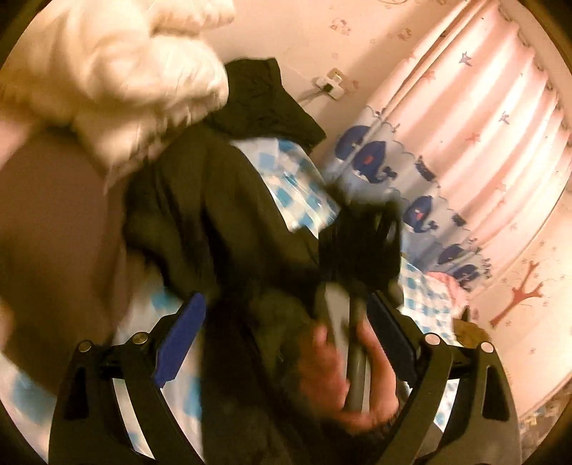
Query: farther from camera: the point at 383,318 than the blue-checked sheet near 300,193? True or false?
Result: False.
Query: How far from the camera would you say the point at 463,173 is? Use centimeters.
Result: 88.4 cm.
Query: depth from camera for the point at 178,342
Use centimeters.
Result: 7.7 cm.
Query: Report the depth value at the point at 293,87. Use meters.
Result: 0.954 m.
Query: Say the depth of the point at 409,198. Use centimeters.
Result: 102.9 cm.
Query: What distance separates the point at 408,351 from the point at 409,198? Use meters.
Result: 1.169 m.
